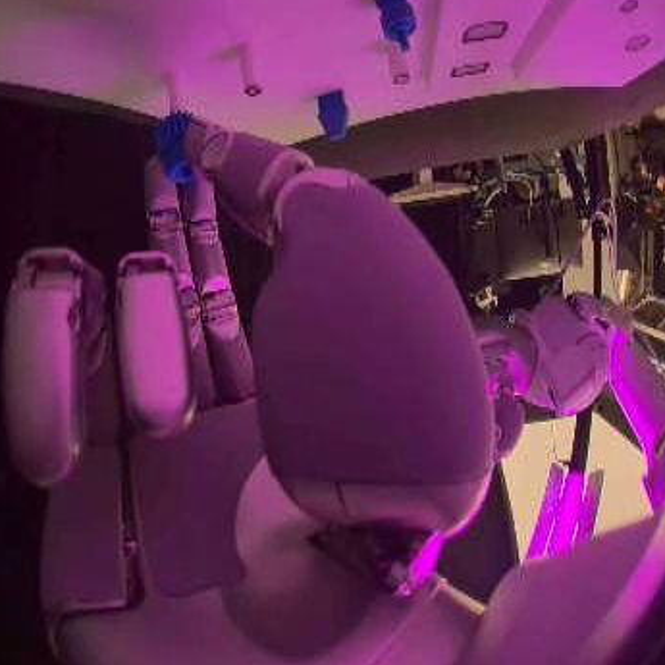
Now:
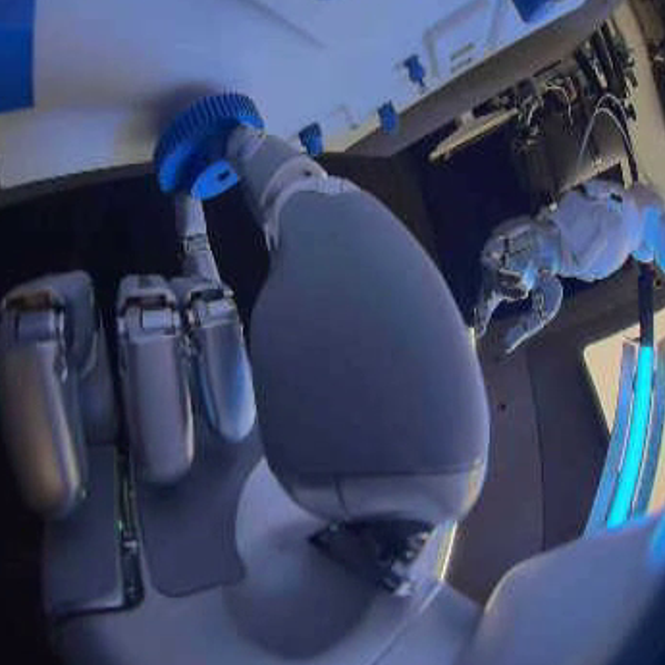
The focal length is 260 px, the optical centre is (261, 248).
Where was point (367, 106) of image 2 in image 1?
[297, 78]
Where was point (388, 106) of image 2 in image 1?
[336, 96]
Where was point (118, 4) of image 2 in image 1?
out of view
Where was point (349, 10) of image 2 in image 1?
out of view
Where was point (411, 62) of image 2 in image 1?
out of view
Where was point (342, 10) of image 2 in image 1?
out of view
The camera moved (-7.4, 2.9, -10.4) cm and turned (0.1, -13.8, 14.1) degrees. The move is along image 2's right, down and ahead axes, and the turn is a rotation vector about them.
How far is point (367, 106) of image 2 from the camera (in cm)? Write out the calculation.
Same point in image 1: (297, 78)
Lens distortion: too large to triangulate
Estimated depth ≈ 23.8 cm
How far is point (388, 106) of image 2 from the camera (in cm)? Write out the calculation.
Same point in image 1: (336, 96)
Lens distortion: too large to triangulate
Estimated depth ≈ 24.8 cm
